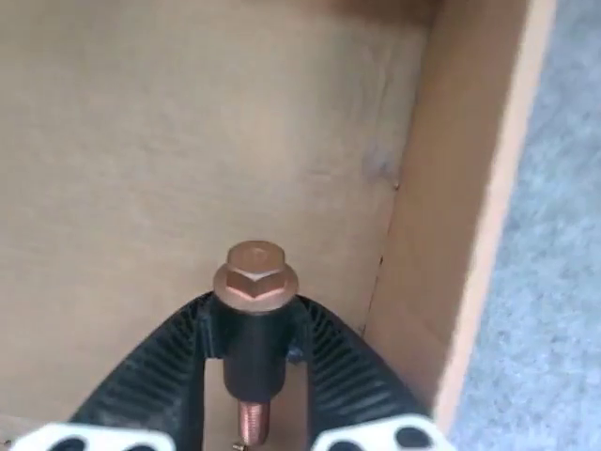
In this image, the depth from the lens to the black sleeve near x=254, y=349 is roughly 110mm.
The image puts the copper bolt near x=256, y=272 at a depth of 102mm.
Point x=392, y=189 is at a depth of 151mm.
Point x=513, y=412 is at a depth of 154mm.
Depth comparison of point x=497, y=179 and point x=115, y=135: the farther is point x=115, y=135.
